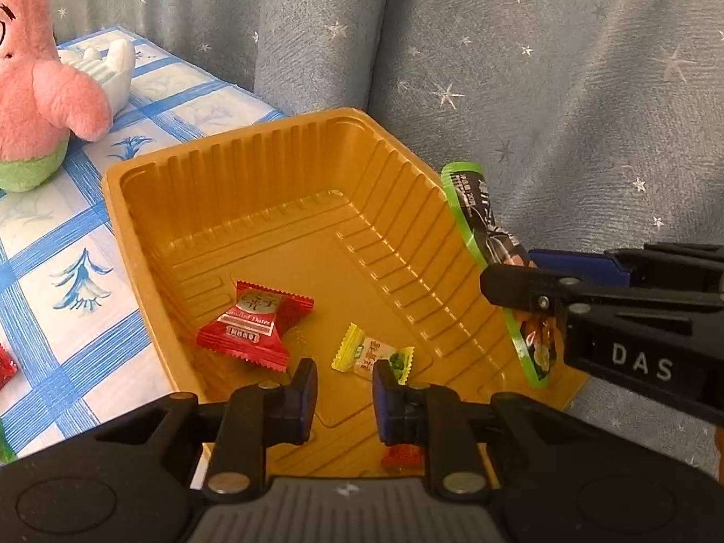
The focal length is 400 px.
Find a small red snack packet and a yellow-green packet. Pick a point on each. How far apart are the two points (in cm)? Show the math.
Small red snack packet: at (248, 331), depth ≈ 20.6 cm
Yellow-green packet: at (359, 351), depth ≈ 23.8 cm
Gap in the image plane ≈ 6.1 cm
Depth gap = 23.8 - 20.6 = 3.2 cm
Distance = sqrt(gap in the image plane^2 + depth gap^2) = sqrt(6.1^2 + 3.2^2) = 6.9 cm
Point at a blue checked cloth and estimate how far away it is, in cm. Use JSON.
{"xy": [27, 270], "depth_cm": 23.5}
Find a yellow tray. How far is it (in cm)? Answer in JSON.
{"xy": [320, 207], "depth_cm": 32.7}
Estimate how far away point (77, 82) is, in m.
0.24
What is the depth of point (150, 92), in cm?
41.1
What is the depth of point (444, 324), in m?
0.28
